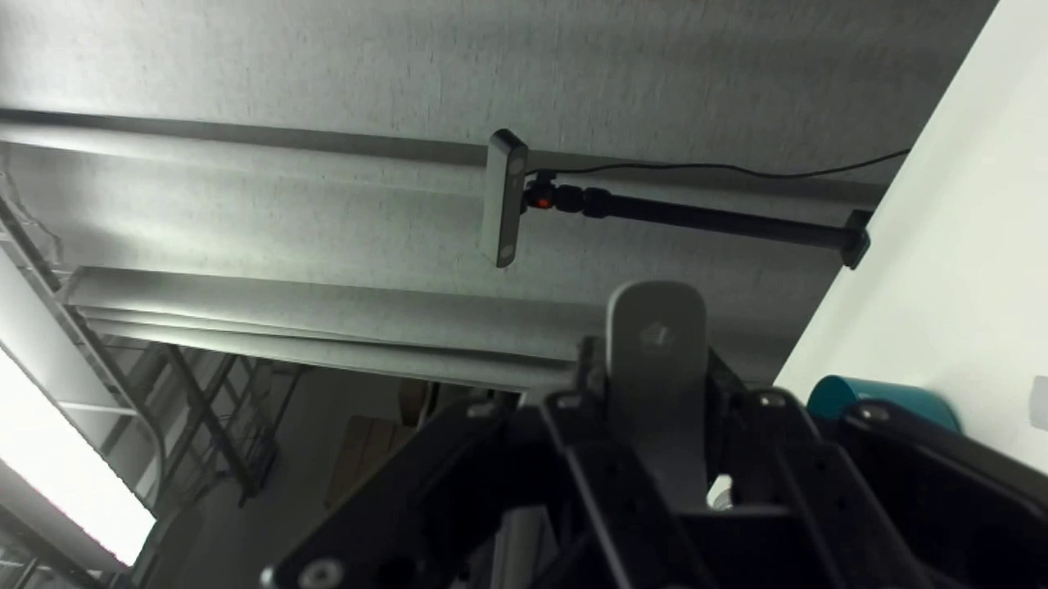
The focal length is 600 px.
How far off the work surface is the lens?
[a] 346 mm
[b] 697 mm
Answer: [a] 346 mm
